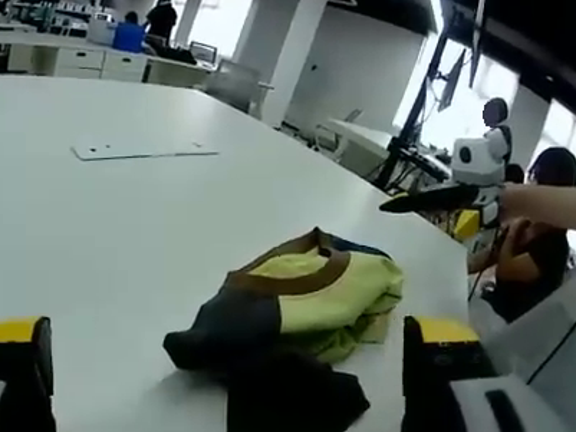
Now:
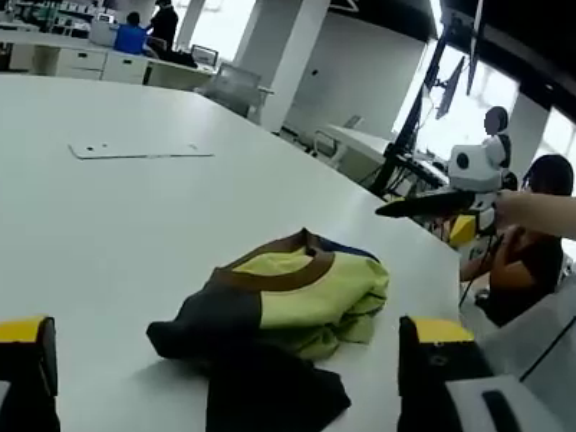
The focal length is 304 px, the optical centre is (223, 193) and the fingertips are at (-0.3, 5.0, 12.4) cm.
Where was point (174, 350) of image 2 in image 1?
[192, 360]
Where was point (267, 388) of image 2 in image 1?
[287, 394]
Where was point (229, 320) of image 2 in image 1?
[247, 327]
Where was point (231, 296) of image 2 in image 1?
[248, 301]
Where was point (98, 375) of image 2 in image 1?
[112, 388]
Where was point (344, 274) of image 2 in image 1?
[360, 275]
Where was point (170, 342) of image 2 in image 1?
[187, 352]
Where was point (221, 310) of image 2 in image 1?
[239, 317]
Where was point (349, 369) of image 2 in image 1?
[366, 370]
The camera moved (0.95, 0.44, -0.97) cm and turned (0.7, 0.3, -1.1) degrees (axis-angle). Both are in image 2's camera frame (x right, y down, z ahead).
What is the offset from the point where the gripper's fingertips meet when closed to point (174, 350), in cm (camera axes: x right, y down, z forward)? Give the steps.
In image 1: (192, 360)
Lens distortion: too large to triangulate
Depth by eye ≈ 17.7 cm
Right of the camera ≈ -3.2 cm
Down from the camera ≈ 10.1 cm
Offset = (right, down, depth) - fingertips = (-3.2, 10.1, 17.7) - (-0.3, 5.0, 12.4) = (-2.9, 5.1, 5.3) cm
Is that point where the fingertips would close? no
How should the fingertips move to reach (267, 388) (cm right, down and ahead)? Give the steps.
In image 1: (287, 394)
Lens distortion: too large to triangulate
Depth by eye ≈ 18.4 cm
Right of the camera ≈ 3.2 cm
Down from the camera ≈ 14.0 cm
Offset = (right, down, depth) - fingertips = (3.2, 14.0, 18.4) - (-0.3, 5.0, 12.4) = (3.5, 9.0, 6.0) cm
Is that point where the fingertips would close? no
